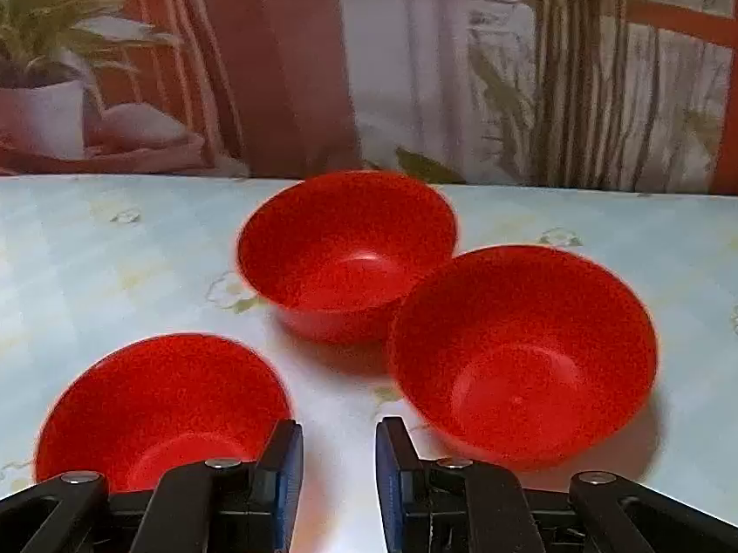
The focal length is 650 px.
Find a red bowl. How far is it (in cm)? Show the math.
Location: (525, 353)
Edge pixels: (440, 432), (608, 272)
Size in pixels = sqrt((608 - 440)**2 + (432 - 272)**2) = 232 px
Physical size ~ 10.8 cm
Depth = focal length * physical size / size in pixels = 650 * 10.8 / 232 = 30.3 cm
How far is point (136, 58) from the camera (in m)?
0.529
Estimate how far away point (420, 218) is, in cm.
37.2
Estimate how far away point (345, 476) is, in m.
0.290
